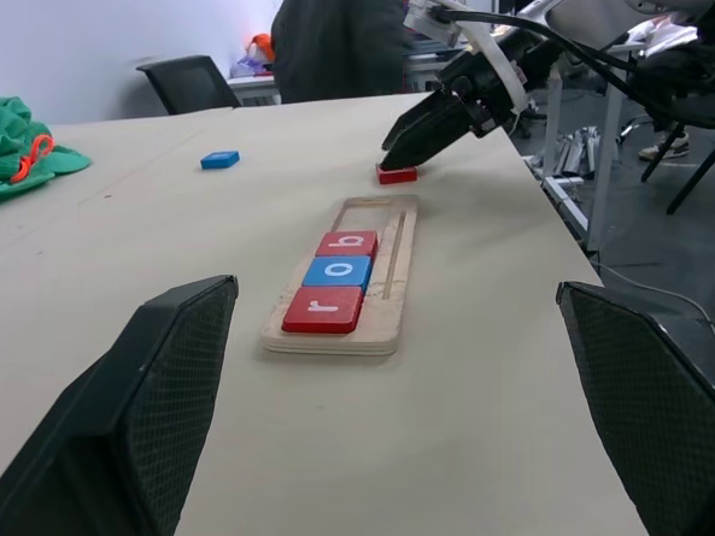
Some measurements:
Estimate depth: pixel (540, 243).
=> 0.264 m
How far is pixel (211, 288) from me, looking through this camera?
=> 0.090 m
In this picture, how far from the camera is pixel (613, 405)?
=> 0.080 m
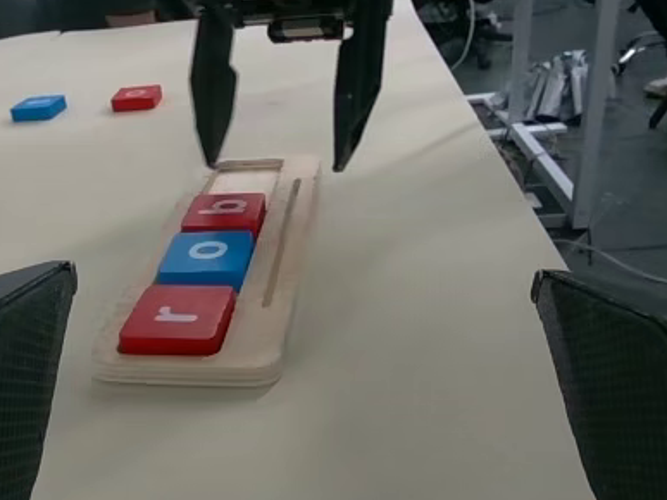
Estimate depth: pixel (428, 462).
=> 0.162 m
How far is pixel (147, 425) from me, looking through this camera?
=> 0.179 m
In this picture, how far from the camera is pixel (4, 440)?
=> 0.070 m
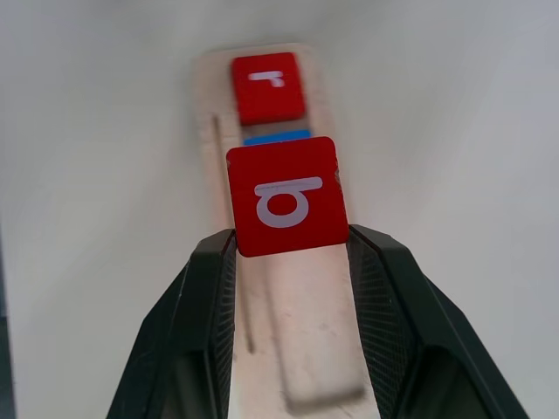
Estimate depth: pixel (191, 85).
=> 0.173 m
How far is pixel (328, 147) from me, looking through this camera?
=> 0.102 m
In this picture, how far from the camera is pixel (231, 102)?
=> 0.171 m
